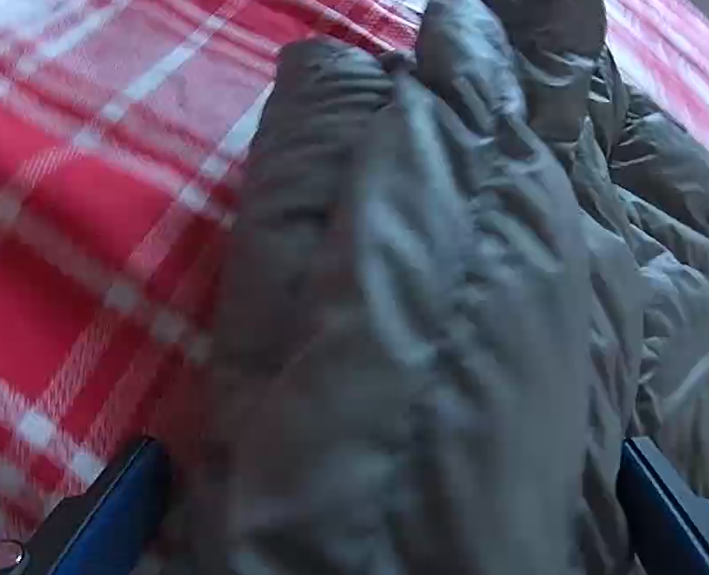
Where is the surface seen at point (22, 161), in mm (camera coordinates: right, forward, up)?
(-97, 133, 36)

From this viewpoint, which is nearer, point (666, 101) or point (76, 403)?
point (76, 403)

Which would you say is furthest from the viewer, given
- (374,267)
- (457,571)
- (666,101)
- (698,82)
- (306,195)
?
(698,82)

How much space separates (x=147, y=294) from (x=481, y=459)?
0.094m

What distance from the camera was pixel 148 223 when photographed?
5.69 inches

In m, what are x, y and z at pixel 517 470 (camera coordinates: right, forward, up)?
(0.026, 0.082, -0.030)

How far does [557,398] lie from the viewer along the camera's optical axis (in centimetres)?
9.0

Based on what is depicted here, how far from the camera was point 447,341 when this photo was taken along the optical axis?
0.092 metres

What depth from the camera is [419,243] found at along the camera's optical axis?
0.100 m

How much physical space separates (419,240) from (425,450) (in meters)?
0.039

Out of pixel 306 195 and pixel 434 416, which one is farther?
pixel 306 195

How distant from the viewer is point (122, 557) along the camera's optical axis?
3.41 inches

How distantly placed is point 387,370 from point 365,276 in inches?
0.68

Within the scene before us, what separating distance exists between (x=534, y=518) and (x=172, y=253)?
0.112m

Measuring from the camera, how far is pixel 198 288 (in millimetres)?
141

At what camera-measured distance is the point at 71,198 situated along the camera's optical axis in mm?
136

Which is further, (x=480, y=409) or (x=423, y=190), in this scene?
(x=423, y=190)

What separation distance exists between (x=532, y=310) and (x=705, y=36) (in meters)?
1.153

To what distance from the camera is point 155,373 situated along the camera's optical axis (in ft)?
0.410

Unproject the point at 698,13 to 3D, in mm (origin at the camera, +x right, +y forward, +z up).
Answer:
(843, 1020, 686)

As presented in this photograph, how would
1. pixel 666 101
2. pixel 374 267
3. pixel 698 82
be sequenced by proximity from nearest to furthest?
1. pixel 374 267
2. pixel 666 101
3. pixel 698 82

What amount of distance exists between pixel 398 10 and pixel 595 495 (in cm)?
26.6

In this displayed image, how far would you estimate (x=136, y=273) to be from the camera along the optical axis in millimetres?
136
